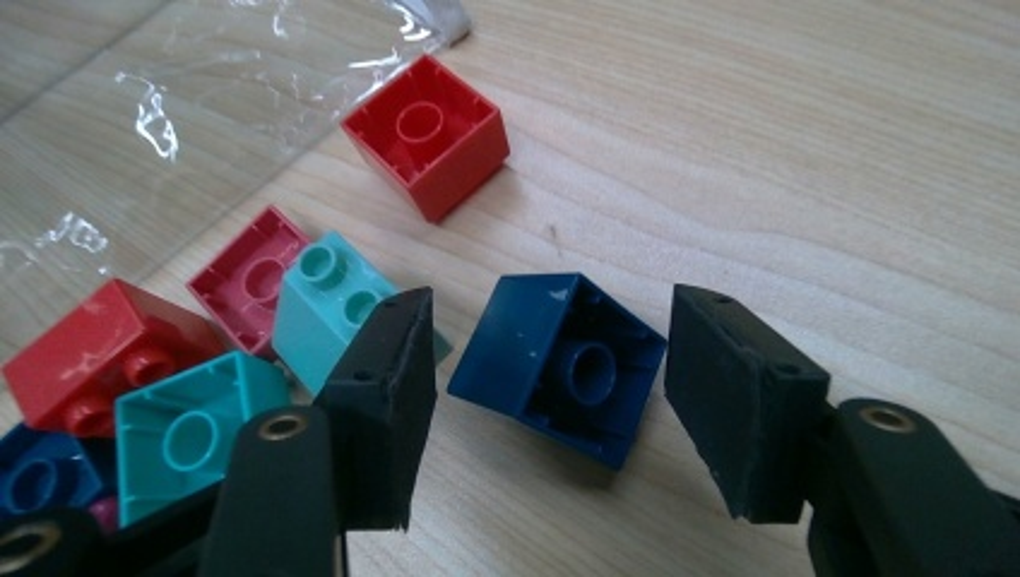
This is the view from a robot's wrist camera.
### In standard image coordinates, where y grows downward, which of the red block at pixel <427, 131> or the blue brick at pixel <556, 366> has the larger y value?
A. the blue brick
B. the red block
A

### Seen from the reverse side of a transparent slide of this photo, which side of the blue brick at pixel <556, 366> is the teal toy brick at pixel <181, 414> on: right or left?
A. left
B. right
B

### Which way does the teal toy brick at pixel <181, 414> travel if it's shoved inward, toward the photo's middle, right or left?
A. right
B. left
A

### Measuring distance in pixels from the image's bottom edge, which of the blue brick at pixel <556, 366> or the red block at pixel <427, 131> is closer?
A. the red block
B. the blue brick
B

